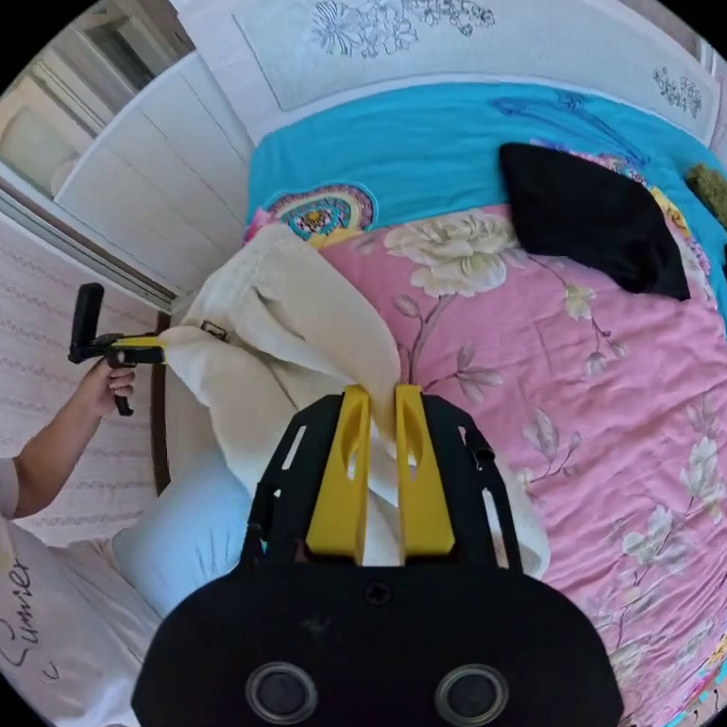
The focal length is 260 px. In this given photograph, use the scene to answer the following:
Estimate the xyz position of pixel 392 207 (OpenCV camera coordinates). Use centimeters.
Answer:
(4.1, -24.2, 37.3)

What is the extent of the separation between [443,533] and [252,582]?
4.7 centimetres

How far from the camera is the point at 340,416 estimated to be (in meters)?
0.099

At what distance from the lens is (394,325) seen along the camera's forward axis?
0.304m

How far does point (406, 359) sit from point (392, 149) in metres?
0.419

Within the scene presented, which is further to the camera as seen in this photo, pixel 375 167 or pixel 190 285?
pixel 190 285

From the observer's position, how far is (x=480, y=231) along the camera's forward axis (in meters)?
0.323

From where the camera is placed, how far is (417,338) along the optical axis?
29.3cm

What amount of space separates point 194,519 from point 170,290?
1.325 m

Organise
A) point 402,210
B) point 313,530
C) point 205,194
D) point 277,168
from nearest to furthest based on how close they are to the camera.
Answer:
point 313,530, point 402,210, point 277,168, point 205,194

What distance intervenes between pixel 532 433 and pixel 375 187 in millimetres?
429

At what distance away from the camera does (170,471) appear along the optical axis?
1.004 meters

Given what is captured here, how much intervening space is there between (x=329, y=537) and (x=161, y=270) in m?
1.468

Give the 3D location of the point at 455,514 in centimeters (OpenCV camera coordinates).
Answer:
(2.4, 4.0, 6.1)

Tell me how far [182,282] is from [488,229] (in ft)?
4.607

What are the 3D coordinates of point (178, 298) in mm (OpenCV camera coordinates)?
(-1023, -374, 1265)

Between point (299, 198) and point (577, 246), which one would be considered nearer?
point (577, 246)

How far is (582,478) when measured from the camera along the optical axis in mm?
207

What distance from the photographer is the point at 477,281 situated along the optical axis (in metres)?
0.299

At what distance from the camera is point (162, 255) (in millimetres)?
966

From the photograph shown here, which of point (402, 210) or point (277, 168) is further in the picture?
point (277, 168)

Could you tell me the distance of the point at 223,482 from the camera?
0.346 meters

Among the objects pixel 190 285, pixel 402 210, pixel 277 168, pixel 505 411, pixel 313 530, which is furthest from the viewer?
pixel 190 285
